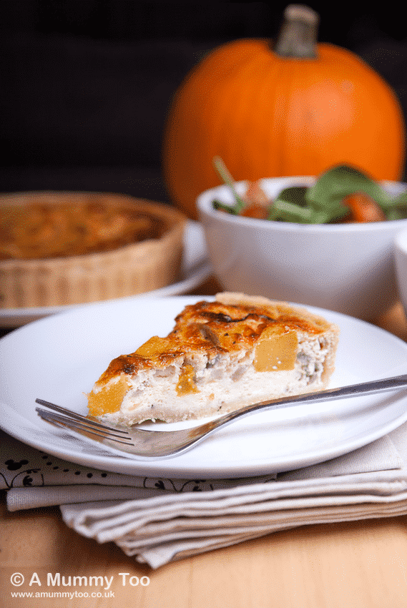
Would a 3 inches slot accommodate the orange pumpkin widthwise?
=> no
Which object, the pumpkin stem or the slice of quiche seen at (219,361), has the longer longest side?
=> Of the pumpkin stem and the slice of quiche seen at (219,361), the one you would call bigger is the slice of quiche.
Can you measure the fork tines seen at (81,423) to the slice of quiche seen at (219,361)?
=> The straight-line distance between the fork tines seen at (81,423) and the slice of quiche seen at (219,361) is 3.1 inches.
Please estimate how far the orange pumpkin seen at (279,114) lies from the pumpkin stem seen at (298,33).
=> Measured in 3D, the distance from the orange pumpkin seen at (279,114) to the pumpkin stem seen at (298,33) is 2.9 inches.
